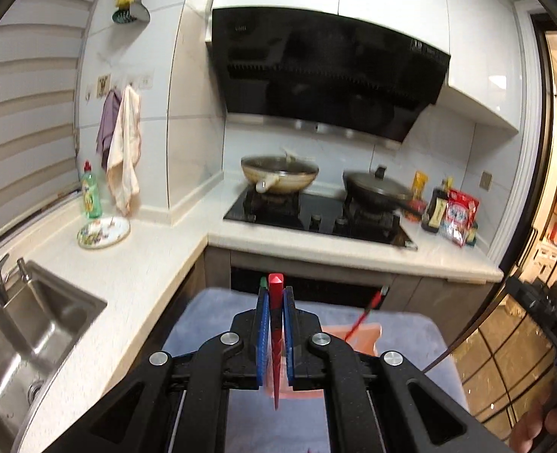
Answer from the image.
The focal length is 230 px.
1. What's the depth to point (327, 296)?
about 0.823 meters
2. How far back from point (279, 413) is point (312, 48) along the optical axis?
about 0.325 meters
3. Please report the distance between the lens and point (329, 134).
about 1.112 meters
4. Give me the range from the camera to point (287, 226).
about 0.835 meters
5. Camera-to-point (359, 234) range?
about 0.856 meters
6. Please verify whether the lens is less than 1.2 meters from point (206, 201). (Y/N)
Y
7. Can you estimate how far point (312, 48) is from point (327, 296)?
about 0.906 meters
